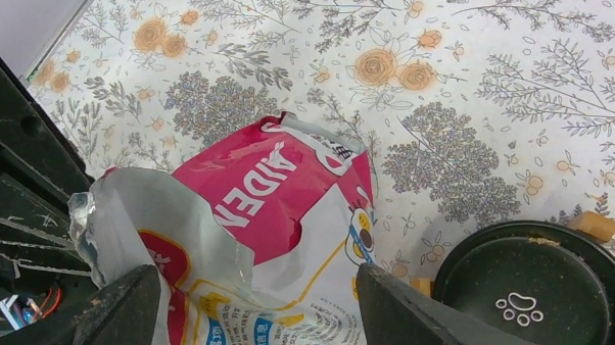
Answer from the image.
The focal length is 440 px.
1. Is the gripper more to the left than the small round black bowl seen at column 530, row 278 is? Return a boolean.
True
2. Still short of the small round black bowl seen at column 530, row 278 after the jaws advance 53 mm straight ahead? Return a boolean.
True
